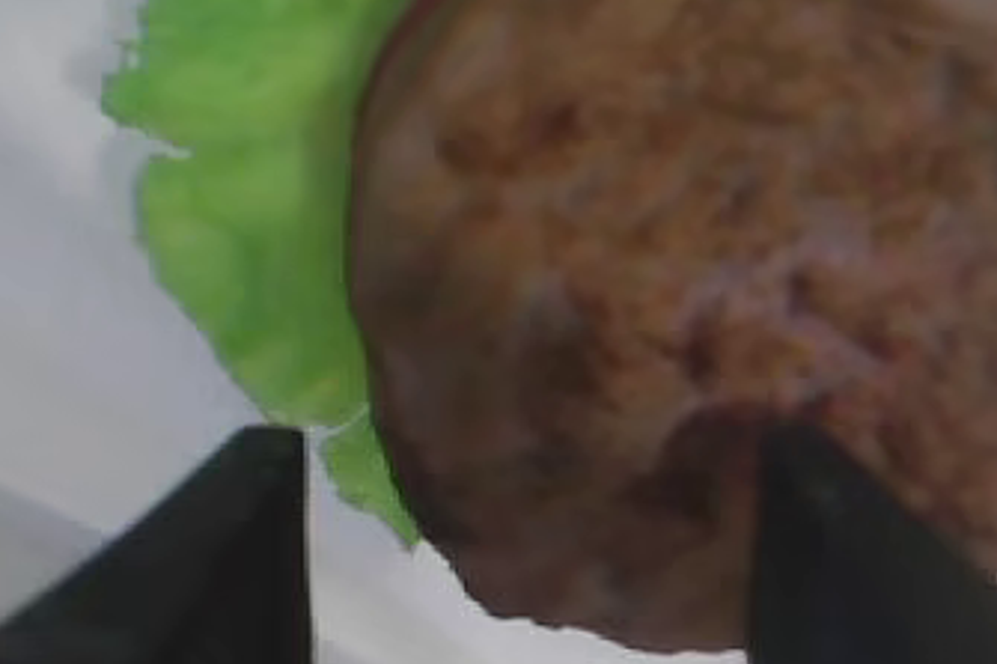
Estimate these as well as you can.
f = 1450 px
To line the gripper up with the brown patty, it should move 21 mm right and 20 mm up.
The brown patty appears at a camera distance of 151 mm.
